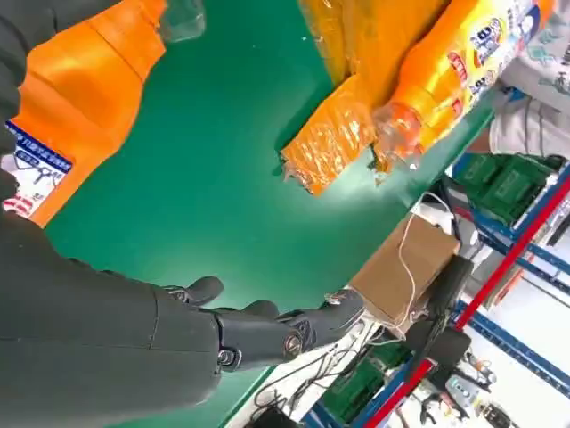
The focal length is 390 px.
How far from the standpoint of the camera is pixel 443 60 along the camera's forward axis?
44.0 cm

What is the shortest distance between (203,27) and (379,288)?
644 mm

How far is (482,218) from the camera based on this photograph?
8.229 ft

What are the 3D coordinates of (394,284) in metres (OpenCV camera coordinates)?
(0.220, 0.143, 0.784)

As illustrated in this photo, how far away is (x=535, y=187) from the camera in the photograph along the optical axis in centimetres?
246.1

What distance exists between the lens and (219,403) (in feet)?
2.336

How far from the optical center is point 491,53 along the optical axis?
47.9 centimetres

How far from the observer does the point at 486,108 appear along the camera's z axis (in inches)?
30.97

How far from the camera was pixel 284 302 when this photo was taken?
655mm

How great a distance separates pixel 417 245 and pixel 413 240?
1.3cm

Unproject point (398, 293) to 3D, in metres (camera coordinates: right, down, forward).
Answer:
(0.227, 0.160, 0.775)

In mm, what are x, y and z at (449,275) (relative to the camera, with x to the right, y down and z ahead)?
(332, 124, 786)

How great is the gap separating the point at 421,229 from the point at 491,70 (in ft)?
1.252

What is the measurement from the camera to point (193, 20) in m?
0.260

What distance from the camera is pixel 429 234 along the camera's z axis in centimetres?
80.6
